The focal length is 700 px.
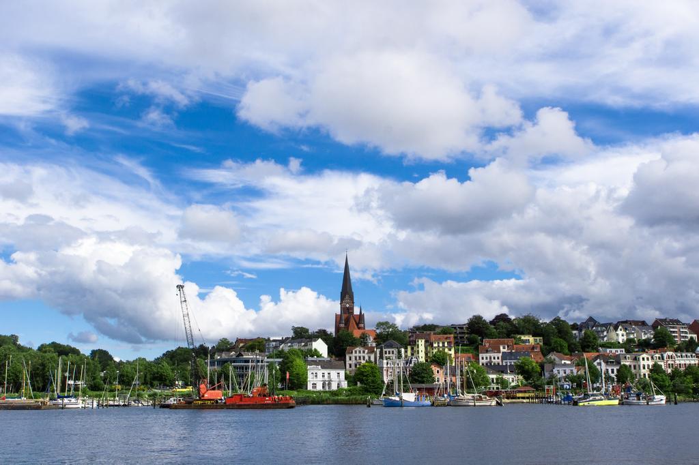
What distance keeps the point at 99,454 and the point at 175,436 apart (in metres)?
17.9

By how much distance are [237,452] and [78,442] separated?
19188 mm

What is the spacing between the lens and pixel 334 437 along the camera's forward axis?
70.7 m

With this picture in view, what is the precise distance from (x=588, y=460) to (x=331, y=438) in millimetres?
27036

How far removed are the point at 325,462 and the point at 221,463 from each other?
7.80m

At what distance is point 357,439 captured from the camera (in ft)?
223

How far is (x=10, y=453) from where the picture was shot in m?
59.4

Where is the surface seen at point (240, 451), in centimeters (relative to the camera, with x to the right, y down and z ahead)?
(-935, 1885, 5975)

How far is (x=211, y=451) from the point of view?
60.2 meters

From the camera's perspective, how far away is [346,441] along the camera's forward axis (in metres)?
66.4

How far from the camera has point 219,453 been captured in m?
59.0

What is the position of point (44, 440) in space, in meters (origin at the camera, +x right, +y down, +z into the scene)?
(-30.73, 21.03, 70.12)

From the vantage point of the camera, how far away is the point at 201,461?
54312 millimetres

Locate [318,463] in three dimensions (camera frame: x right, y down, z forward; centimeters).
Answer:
(-231, 1725, 5178)

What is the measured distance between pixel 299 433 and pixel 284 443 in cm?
984

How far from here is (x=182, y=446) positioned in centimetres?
6519

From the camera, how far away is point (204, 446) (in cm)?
6488
